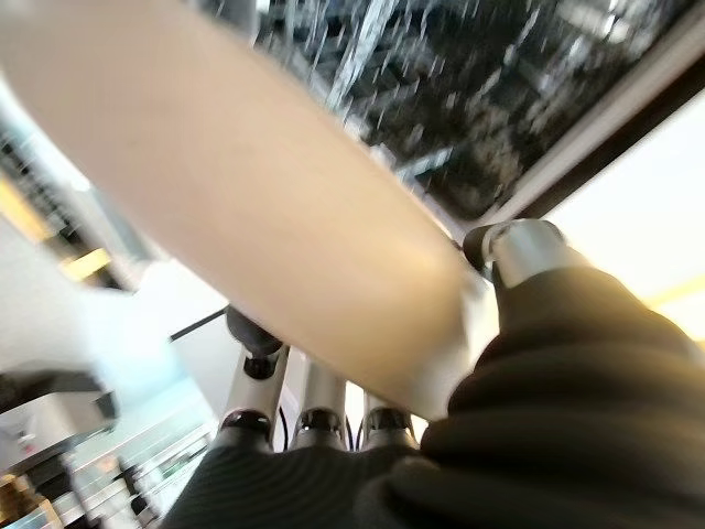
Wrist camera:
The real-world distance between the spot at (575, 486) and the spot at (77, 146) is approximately 9.2 cm.
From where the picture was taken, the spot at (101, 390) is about 150.0 cm away.
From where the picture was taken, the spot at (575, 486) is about 4.0 cm away.
